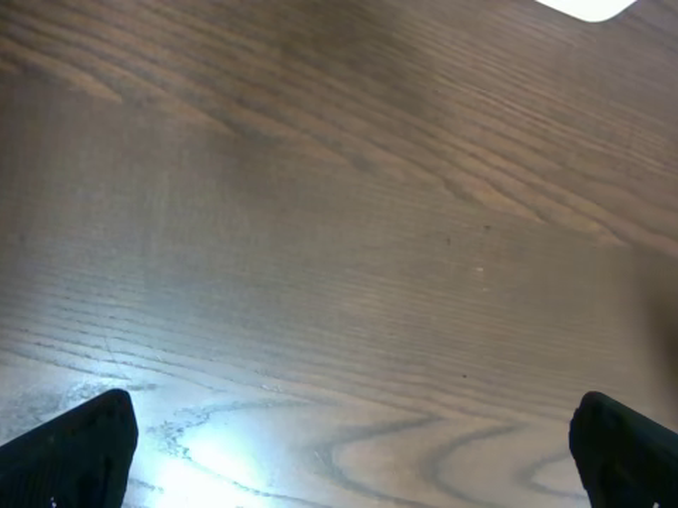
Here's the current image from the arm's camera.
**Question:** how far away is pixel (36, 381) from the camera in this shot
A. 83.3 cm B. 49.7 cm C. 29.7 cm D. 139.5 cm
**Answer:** C

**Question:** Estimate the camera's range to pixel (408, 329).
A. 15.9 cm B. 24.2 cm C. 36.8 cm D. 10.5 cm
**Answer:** C

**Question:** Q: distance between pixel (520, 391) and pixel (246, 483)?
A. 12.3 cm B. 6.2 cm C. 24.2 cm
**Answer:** C

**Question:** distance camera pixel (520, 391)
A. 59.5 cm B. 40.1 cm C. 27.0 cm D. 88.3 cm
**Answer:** B

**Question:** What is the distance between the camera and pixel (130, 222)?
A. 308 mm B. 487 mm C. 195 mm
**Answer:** A

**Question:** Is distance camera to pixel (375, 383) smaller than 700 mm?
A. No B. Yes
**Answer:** B

